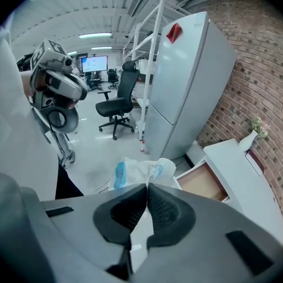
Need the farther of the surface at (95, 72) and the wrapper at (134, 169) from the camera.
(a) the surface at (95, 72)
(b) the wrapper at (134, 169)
(a) the surface at (95, 72)
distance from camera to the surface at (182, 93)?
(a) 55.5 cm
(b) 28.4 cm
(a) 55.5 cm
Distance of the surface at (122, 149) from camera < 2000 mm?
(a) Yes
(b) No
(a) Yes
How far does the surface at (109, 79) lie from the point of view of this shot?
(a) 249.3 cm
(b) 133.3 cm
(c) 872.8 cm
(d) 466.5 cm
(d) 466.5 cm
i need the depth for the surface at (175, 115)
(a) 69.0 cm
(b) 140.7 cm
(a) 69.0 cm
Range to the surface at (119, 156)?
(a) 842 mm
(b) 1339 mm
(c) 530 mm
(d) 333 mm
(b) 1339 mm
